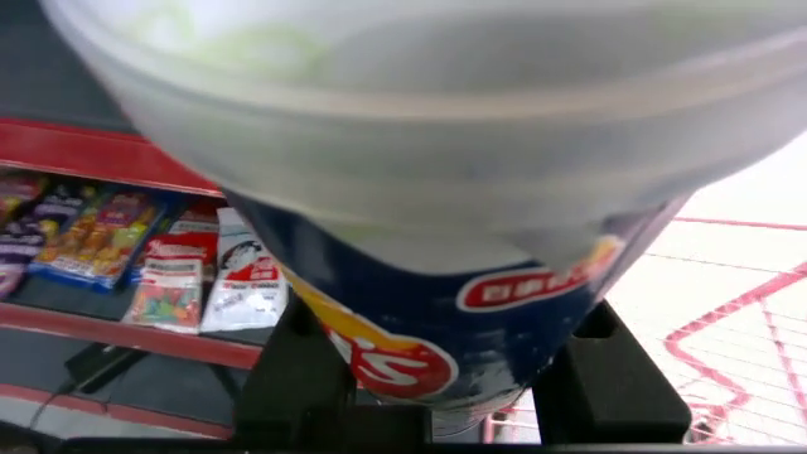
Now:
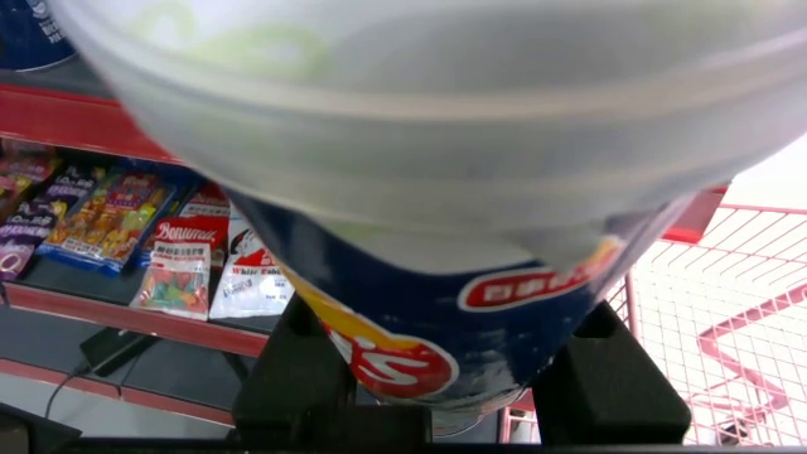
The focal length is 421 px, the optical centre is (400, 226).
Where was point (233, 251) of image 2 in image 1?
[224, 266]
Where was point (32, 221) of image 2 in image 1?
[21, 240]
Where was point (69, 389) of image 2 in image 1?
[54, 407]
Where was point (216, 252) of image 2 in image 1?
[207, 268]
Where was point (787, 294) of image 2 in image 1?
[739, 298]
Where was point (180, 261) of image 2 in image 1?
[172, 277]
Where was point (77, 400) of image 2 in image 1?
[62, 418]
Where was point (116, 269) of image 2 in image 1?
[108, 286]
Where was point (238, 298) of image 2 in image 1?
[229, 311]
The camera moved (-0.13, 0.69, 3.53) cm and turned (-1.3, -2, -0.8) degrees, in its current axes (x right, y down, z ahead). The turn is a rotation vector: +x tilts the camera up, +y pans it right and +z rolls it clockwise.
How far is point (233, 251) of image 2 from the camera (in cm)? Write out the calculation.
Match in image 1: (224, 266)
Lens distortion: small
Without the rotation = (224, 266) rotated by (1.3, 2, 0.8) degrees = (241, 254)
Shift in x = 241 - 233 = 8 px, too small to triangulate
Depth by eye ≈ 68.1 cm
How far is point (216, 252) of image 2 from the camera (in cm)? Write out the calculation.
Match in image 1: (207, 268)
Lens distortion: small
Without the rotation = (207, 268) rotated by (1.3, 2, 0.8) degrees = (224, 255)
Shift in x = 224 - 216 = 8 px, too small to triangulate
Depth by eye ≈ 68.8 cm
